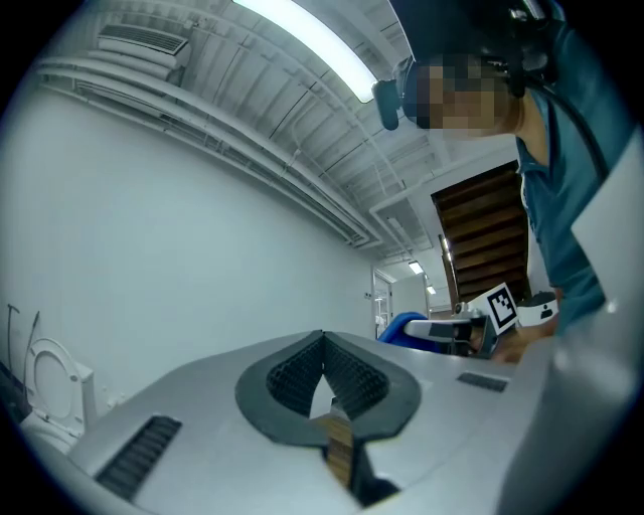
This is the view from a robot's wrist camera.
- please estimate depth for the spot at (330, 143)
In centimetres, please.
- 124.9 centimetres.
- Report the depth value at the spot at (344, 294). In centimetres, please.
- 179.2 centimetres.
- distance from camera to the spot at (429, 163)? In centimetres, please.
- 125.2 centimetres.
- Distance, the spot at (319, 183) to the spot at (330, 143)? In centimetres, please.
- 43.6 centimetres.
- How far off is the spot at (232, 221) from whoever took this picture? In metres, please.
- 1.120 metres.
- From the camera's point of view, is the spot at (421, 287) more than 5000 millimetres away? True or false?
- False.
